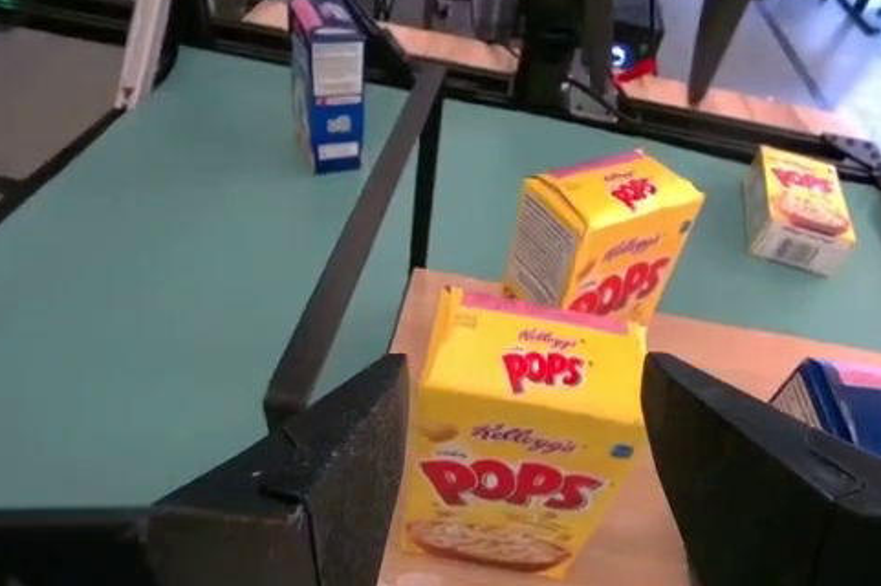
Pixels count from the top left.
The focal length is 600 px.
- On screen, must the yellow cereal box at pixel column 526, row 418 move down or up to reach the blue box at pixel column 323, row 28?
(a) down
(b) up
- b
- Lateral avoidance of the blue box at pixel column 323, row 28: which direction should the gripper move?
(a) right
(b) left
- a
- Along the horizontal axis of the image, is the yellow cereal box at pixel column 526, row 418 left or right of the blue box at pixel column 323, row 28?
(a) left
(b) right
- b
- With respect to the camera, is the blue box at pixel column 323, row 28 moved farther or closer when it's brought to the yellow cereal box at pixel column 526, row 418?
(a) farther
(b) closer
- b
